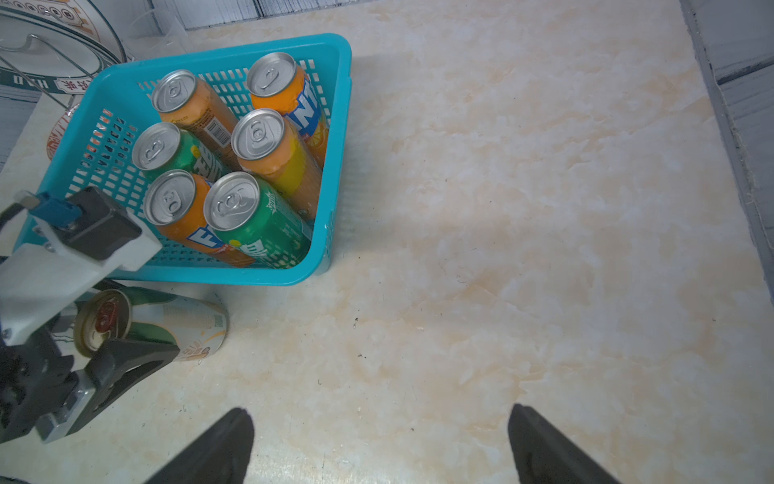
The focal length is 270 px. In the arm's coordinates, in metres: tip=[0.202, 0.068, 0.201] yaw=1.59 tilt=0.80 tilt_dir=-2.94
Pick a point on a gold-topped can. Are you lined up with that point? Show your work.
Gold-topped can: at (168, 320)
Spot straight below the gripper: (418, 371)
Offset right in the picture ≈ -0.227 m
Offset up in the picture ≈ 0.044 m
Picture right, in the arm's axes = (cos(yaw), sin(yaw)) = (cos(1.59), sin(1.59)) = (-0.019, 1.000)
Picture up, in the arm's axes = (-sin(yaw), cos(yaw)) = (-1.000, -0.019)
Move = offset right × picture right + offset up × picture up = -0.227 × (-0.019, 1.000) + 0.044 × (-1.000, -0.019) = (-0.040, -0.228) m
Goal = tip + move = (0.202, 0.068) + (-0.040, -0.228) = (0.162, -0.160) m
Length of the move = √((-0.040)² + (-0.228)²) = 0.231 m
Lined up (within 0.02 m)? 0.231 ≥ 0.02, so no
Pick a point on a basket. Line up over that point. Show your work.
Basket: at (218, 275)
Spot straight below the gripper: (418, 371)
Offset right in the picture ≈ -0.161 m
Offset up in the picture ≈ 0.075 m
Picture right, in the arm's axes = (cos(yaw), sin(yaw)) = (cos(1.59), sin(1.59)) = (-0.019, 1.000)
Picture up, in the arm's axes = (-sin(yaw), cos(yaw)) = (-1.000, -0.019)
Move = offset right × picture right + offset up × picture up = -0.161 × (-0.019, 1.000) + 0.075 × (-1.000, -0.019) = (-0.072, -0.162) m
Goal = tip + move = (0.202, 0.068) + (-0.072, -0.162) = (0.130, -0.094) m
Length of the move = √((-0.072)² + (-0.162)²) = 0.177 m
Lined up already (within 0.02 m)? 0.177 ≥ 0.02, so no
